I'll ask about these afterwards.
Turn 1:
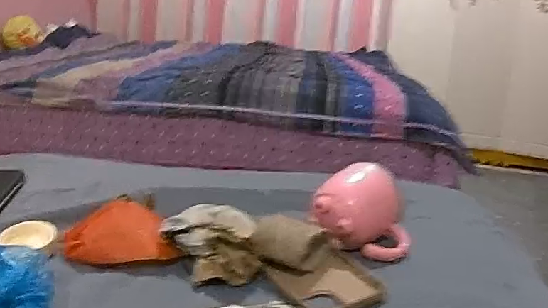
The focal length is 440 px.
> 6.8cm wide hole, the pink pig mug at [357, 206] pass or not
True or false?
False
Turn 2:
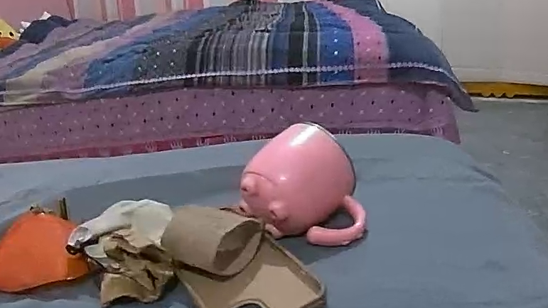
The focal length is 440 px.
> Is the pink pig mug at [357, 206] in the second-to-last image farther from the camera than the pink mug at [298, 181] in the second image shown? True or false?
True
